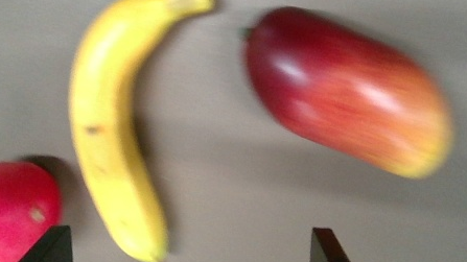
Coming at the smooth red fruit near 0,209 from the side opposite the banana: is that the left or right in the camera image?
left
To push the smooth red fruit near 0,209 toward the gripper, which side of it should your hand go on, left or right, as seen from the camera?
left
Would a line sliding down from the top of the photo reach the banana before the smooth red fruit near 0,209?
yes
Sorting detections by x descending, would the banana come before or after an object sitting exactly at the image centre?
after
